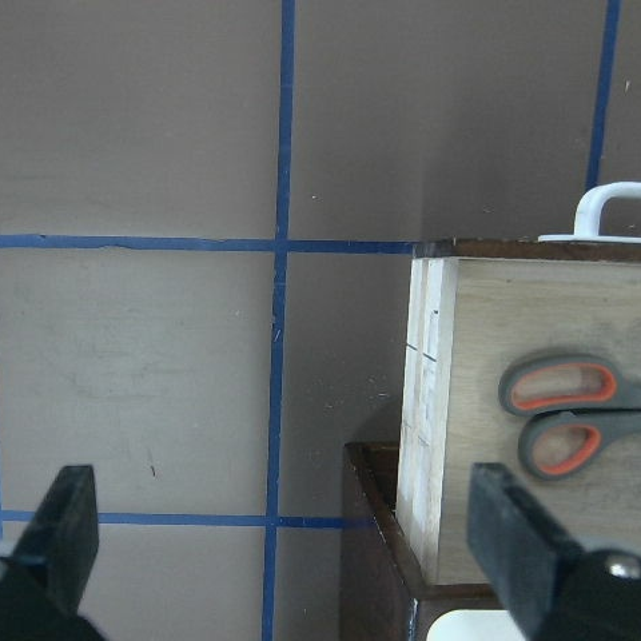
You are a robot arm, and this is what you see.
The separation between the fingertips and the handle near 588,219 measures 36.9 centimeters.
